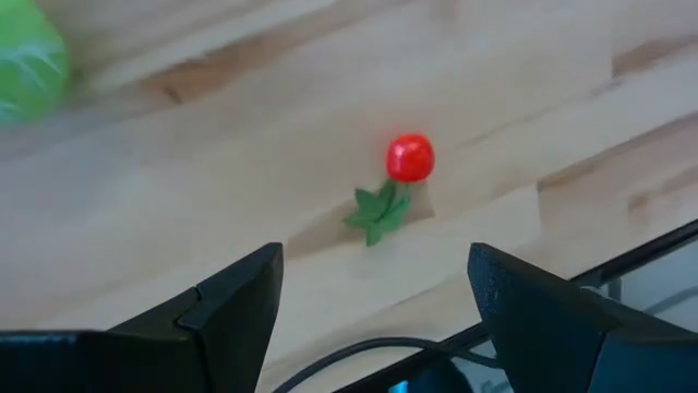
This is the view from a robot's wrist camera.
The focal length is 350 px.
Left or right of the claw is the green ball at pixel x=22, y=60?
Left, no doubt.
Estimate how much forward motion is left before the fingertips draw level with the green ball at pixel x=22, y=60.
Roughly 2.4 cm.
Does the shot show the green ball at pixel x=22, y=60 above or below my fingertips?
The green ball at pixel x=22, y=60 appears above the fingertips in the shot.
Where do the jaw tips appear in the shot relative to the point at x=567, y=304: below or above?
In the shot, the jaw tips are above the point at x=567, y=304.
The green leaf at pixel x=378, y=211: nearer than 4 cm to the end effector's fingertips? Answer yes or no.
no
